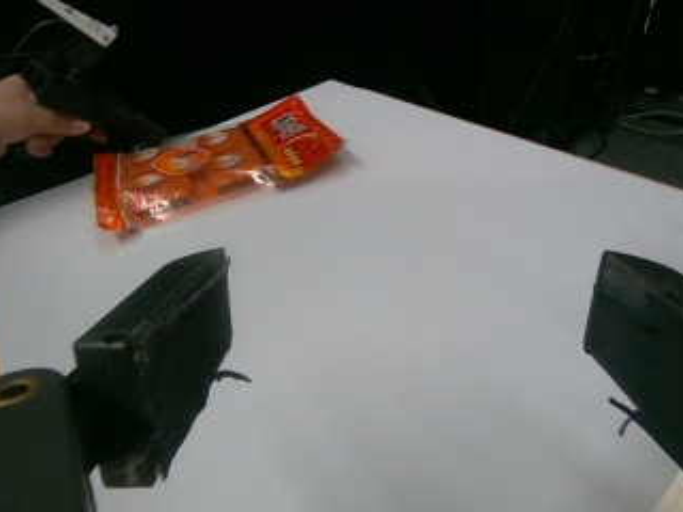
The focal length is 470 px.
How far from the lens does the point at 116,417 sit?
2.62 inches

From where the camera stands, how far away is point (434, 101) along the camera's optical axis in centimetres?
162.1

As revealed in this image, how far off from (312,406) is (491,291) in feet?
0.485

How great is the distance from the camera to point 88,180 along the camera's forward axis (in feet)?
1.791

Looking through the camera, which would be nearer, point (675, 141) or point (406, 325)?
point (406, 325)

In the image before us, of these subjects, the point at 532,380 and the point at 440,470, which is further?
the point at 532,380

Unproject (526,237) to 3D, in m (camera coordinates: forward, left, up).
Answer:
(0.364, -0.147, 0.014)

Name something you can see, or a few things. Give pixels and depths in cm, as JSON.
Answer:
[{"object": "bag", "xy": [199, 169], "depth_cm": 49.0}]

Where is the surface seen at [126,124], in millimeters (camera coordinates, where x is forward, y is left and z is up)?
(518, 235, 144)

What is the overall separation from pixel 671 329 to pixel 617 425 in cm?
20.7

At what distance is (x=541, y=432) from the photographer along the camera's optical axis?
241 mm

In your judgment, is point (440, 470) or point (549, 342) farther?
point (549, 342)

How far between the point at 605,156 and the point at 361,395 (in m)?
1.679

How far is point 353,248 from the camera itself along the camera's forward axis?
15.16 inches

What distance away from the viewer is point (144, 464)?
6.9cm

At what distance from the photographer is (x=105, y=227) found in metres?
0.426

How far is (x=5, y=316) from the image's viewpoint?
0.378 meters

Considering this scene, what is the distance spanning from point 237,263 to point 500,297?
21.0cm
